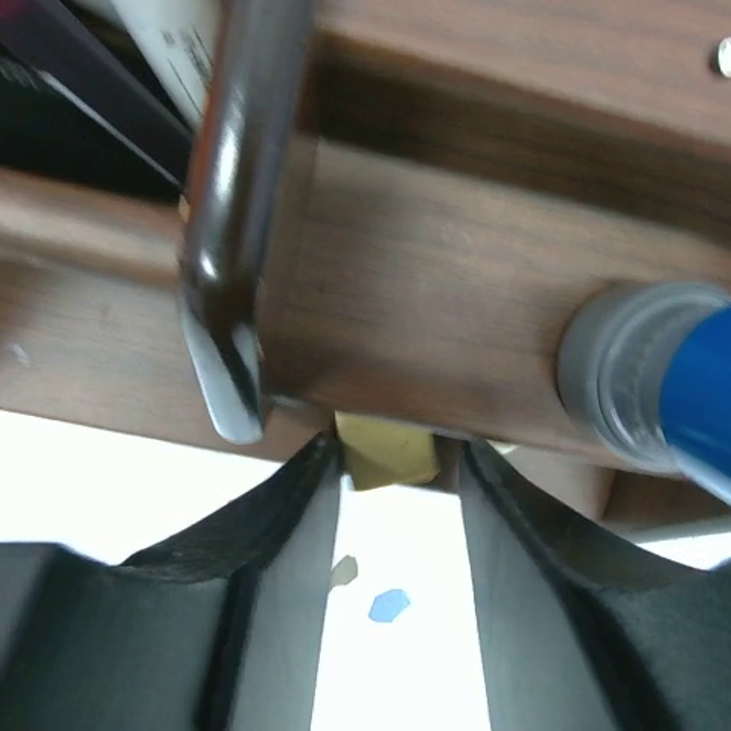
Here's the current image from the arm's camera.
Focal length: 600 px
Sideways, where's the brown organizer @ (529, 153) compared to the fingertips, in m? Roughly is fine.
Right 0.02 m.
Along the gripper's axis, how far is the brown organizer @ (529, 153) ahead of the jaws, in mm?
Around 15 mm.
